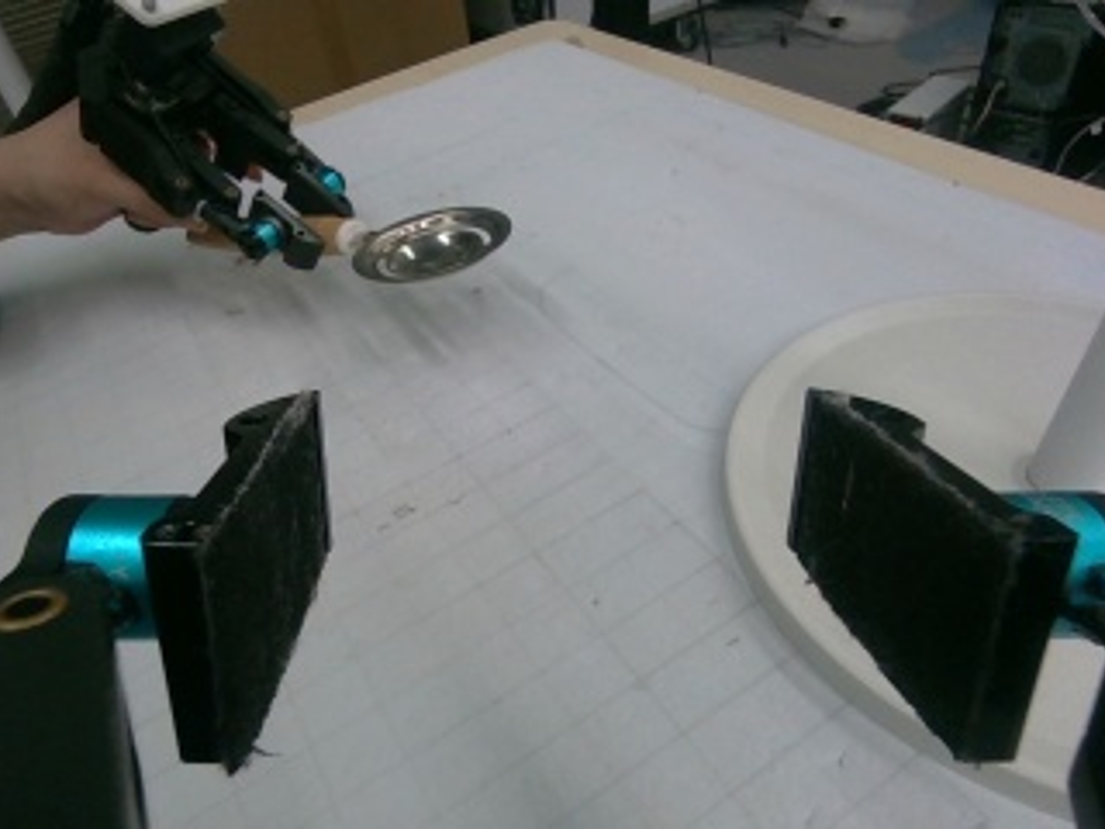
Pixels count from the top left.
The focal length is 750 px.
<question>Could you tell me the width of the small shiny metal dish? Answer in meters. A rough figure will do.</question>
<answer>approximately 0.03 m</answer>
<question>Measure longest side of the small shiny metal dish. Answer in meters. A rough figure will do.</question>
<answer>approximately 0.07 m</answer>
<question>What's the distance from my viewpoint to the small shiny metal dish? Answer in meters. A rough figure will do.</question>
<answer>approximately 0.34 m</answer>
